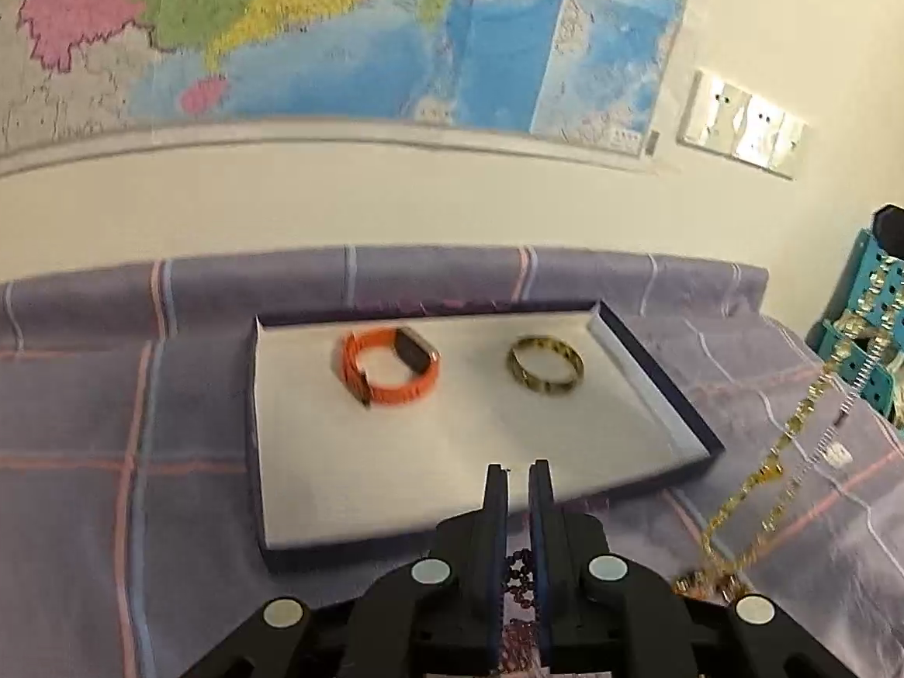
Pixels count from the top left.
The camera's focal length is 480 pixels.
[request] Give your best guess for how wide the orange watch at [408, 347] is. Answer in millimeters.
[reply] Approximately 67 mm.
